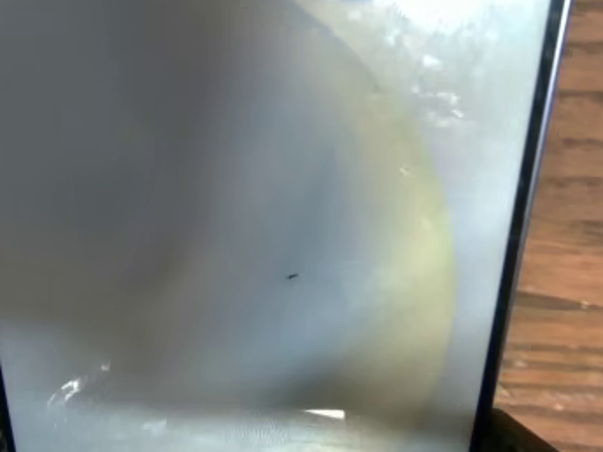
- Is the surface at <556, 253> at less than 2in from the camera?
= no
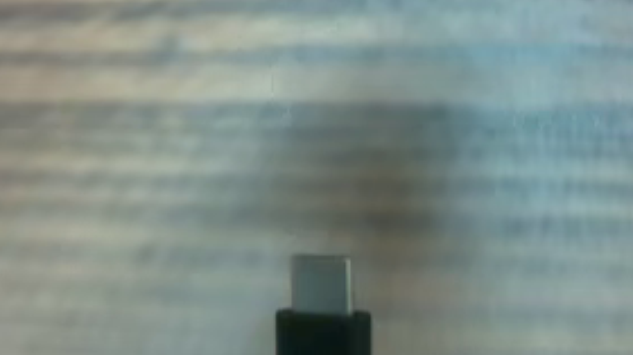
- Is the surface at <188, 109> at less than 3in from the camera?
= no
